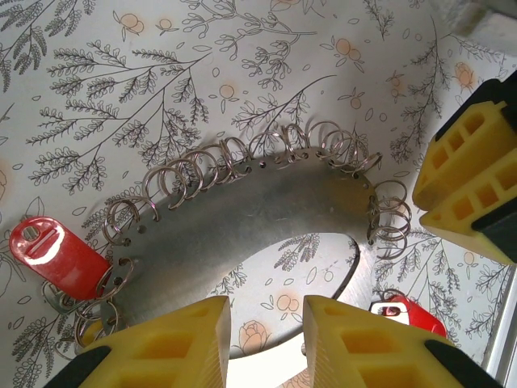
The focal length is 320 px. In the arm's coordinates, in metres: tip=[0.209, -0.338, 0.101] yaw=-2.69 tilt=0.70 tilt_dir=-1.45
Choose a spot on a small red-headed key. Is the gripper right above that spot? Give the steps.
Small red-headed key: at (52, 252)
Where the gripper would land: (225, 287)
Gap right in the picture ≈ -0.083 m
Gap up in the picture ≈ 0.019 m
Picture right, in the arm's axes = (cos(yaw), sin(yaw)) = (cos(-2.69), sin(-2.69)) = (-0.900, -0.436)
Picture up, in the arm's axes = (-sin(yaw), cos(yaw)) = (0.436, -0.900)
Move = gap right · picture right + gap up · picture up = -0.083 · (-0.900, -0.436) + 0.019 · (0.436, -0.900) = (0.083, 0.019) m
New position = tip + move = (0.209, -0.338) + (0.083, 0.019) = (0.292, -0.319) m
Distance to move = √(0.083² + 0.019²) = 0.085 m
Lined up (within 0.02 m)? 0.085 ≥ 0.02, so no
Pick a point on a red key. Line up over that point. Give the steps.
Red key: at (421, 318)
Where the gripper would land: (225, 287)
Gap right in the picture ≈ 0.126 m
Gap up in the picture ≈ -0.023 m
Picture right, in the arm's axes = (cos(yaw), sin(yaw)) = (cos(-2.69), sin(-2.69)) = (-0.900, -0.436)
Picture up, in the arm's axes = (-sin(yaw), cos(yaw)) = (0.436, -0.900)
Move = gap right · picture right + gap up · picture up = 0.126 · (-0.900, -0.436) + (-0.023) · (0.436, -0.900) = (-0.123, -0.034) m
New position = tip + move = (0.209, -0.338) + (-0.123, -0.034) = (0.086, -0.372) m
Distance to move = √((-0.123)² + (-0.034)²) = 0.128 m
Already lined up (within 0.02 m)? 0.128 ≥ 0.02, so no
